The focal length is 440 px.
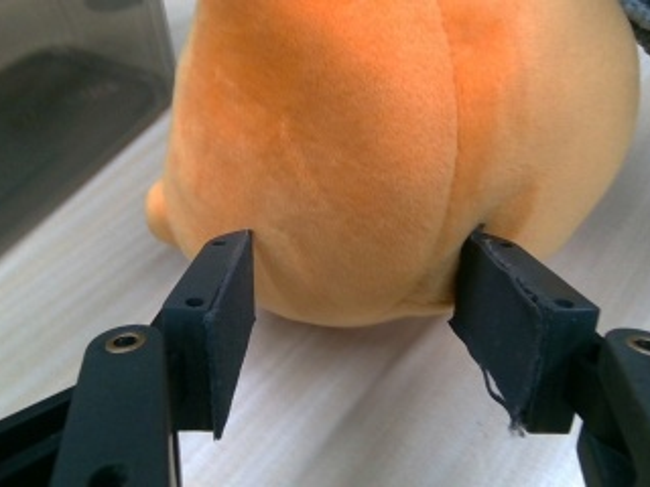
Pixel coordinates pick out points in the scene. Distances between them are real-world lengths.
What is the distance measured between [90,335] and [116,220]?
56 millimetres

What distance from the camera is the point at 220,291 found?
3.05 inches

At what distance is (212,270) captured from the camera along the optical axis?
0.084 meters

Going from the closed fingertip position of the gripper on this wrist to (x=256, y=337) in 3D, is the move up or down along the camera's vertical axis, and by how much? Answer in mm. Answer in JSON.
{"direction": "down", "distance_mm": 27}

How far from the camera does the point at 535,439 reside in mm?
134

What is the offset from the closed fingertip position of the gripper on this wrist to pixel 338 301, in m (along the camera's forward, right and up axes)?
(0.004, -0.005, -0.009)

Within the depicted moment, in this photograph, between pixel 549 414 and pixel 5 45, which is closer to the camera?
pixel 549 414

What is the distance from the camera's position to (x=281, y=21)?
0.087 meters

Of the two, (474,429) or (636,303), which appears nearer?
(474,429)

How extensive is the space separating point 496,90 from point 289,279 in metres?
0.063

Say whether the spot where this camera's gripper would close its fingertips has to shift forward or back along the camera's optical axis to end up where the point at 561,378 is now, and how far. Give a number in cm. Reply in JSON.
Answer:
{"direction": "back", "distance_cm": 3.9}

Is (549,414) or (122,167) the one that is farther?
(122,167)

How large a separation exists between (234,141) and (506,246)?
0.063m

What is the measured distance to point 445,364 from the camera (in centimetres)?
14.9

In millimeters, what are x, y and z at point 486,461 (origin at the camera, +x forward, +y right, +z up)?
(131, 48, -65)

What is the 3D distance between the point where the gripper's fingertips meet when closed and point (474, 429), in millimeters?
68

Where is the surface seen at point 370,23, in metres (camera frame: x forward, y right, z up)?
(0.093, 0.010, 0.047)

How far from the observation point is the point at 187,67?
10.1 cm

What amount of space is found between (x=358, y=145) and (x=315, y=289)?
0.034 meters

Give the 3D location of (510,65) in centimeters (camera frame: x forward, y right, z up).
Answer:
(9.6, 4.1, 3.9)

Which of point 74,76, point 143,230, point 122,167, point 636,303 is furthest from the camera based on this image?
point 74,76

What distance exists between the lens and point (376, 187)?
0.101 metres

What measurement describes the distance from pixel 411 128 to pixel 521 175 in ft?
0.083

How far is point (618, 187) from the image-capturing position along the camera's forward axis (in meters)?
0.194

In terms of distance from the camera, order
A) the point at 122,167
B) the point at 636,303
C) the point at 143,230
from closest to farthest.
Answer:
1. the point at 636,303
2. the point at 143,230
3. the point at 122,167

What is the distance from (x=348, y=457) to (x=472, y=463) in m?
0.037

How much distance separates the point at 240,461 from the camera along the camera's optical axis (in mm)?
133
